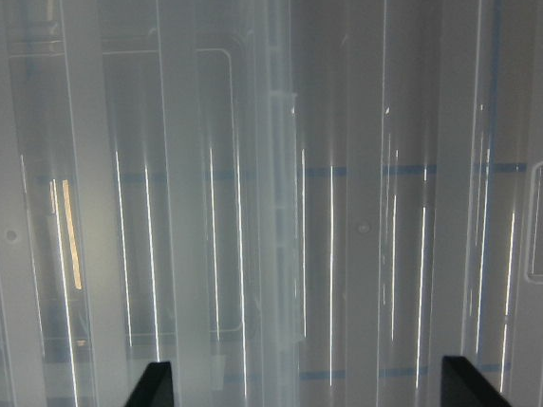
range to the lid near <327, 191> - 49 cm
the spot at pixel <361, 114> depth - 48 cm
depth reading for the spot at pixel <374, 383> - 52 cm
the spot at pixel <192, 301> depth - 50 cm
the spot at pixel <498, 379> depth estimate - 53 cm
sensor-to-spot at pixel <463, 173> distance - 49 cm
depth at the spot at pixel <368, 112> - 48 cm
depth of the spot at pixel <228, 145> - 48 cm
